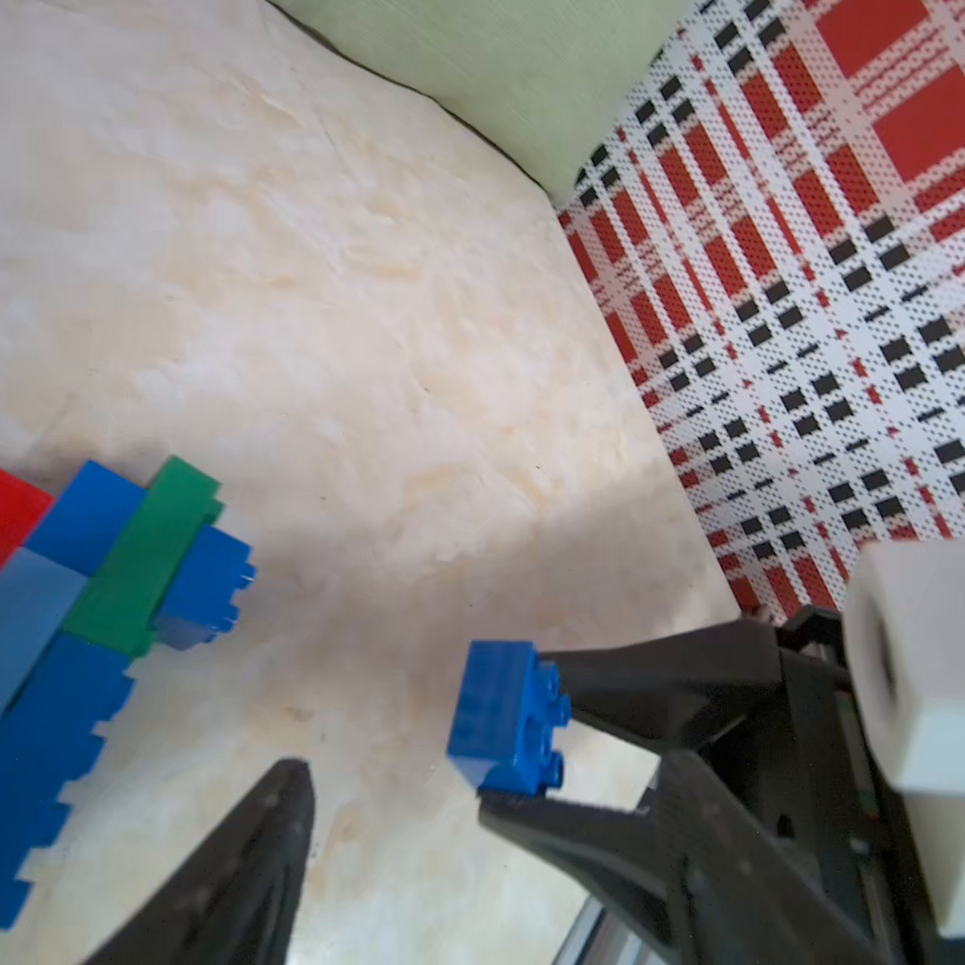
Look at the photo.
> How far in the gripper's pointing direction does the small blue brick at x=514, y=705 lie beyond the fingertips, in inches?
1.6 inches or so.
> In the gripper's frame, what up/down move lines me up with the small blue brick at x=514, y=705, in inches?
You'd move 1.1 inches down.
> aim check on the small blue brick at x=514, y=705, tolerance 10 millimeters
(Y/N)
N
